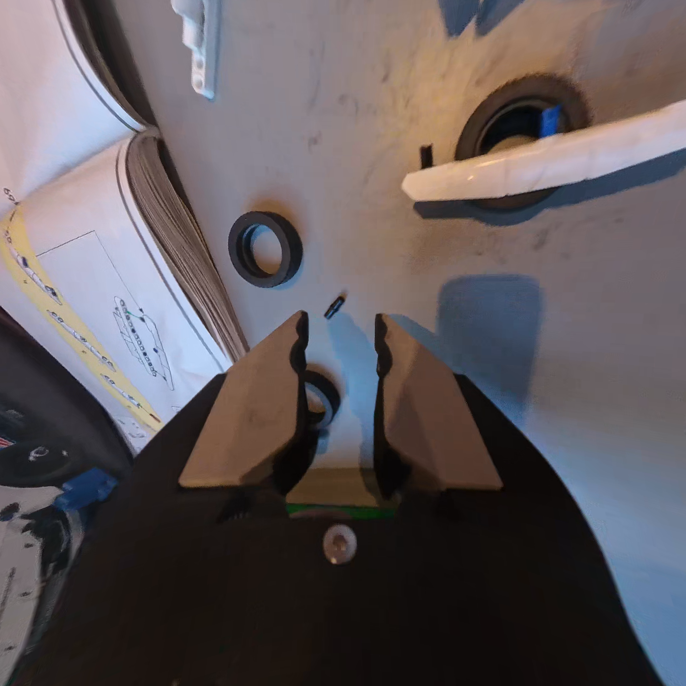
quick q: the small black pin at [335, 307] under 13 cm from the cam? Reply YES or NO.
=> NO.
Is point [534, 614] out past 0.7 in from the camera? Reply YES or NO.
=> YES.
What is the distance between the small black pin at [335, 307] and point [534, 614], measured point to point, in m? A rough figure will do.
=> 0.15 m.
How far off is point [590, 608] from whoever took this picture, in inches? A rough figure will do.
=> 2 in.
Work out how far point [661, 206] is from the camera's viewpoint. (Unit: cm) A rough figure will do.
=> 11 cm.
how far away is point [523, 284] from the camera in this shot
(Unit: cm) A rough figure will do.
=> 14 cm.
